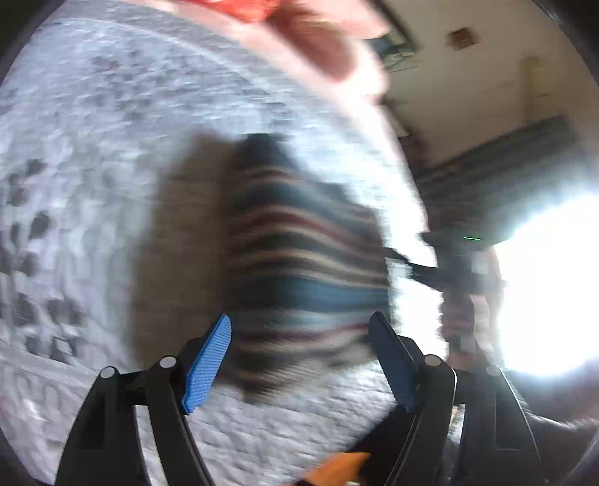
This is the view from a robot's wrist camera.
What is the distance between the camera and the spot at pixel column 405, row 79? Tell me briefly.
It's 1412 mm away.
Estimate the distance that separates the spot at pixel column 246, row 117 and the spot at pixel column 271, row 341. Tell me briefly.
That's roughly 294 mm.
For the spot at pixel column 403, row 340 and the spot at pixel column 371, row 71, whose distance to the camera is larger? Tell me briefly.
The spot at pixel column 371, row 71 is farther.
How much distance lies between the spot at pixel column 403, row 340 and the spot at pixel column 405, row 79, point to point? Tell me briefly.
The distance is about 2232 mm.
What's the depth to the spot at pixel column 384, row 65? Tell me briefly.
Roughly 1309 mm.
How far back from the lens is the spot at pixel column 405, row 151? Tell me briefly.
It's roughly 2084 mm from the lens.
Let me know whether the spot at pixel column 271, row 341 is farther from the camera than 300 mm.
No.
